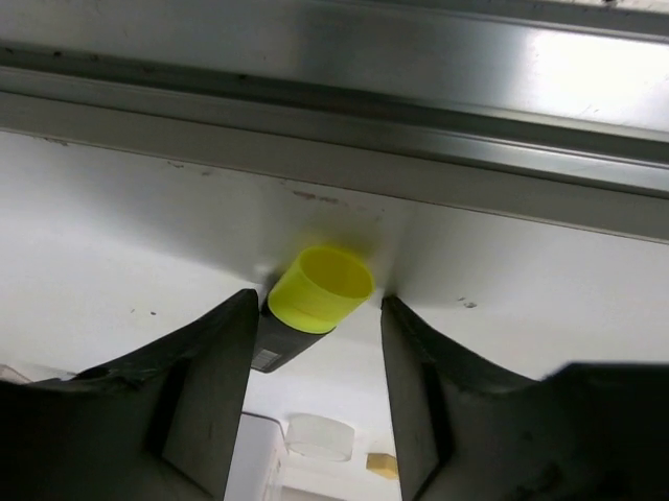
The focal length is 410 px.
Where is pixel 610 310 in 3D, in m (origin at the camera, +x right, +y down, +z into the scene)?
(0.088, 0.018, 0.130)

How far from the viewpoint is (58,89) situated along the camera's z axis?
11.4cm

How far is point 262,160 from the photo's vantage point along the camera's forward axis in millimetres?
112

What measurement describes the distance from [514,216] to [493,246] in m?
0.013

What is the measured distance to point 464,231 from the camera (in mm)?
114

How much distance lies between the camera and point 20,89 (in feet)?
0.381

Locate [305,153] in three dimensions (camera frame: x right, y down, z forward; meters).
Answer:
(-0.008, -0.027, 0.112)

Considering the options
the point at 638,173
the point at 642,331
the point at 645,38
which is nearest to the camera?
the point at 645,38

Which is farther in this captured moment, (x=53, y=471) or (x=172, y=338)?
(x=172, y=338)

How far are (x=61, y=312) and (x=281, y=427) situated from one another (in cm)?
19.5

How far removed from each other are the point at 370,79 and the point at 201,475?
0.316 feet

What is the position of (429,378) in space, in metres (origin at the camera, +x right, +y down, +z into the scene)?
(0.017, 0.022, 0.072)

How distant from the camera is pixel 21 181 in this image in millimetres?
135

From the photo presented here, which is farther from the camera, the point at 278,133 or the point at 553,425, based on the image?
the point at 278,133

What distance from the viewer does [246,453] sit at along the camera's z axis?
0.999ft

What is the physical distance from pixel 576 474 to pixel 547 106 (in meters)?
0.085

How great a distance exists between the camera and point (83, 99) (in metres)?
0.115

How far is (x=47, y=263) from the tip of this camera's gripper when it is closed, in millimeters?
126

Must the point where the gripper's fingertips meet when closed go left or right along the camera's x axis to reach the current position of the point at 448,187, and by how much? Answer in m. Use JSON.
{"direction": "right", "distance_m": 0.036}

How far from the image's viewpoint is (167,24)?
9.5 centimetres

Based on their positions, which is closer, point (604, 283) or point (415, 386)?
point (415, 386)

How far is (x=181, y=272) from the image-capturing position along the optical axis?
0.164 meters

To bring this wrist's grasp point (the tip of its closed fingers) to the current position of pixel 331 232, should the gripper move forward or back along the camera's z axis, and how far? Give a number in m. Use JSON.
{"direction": "back", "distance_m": 0.024}

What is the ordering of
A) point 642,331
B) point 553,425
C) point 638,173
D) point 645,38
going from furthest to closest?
point 642,331
point 638,173
point 645,38
point 553,425

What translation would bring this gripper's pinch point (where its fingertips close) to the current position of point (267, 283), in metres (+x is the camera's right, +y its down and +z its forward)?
(-0.020, -0.005, 0.008)

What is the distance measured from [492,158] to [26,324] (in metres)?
0.285
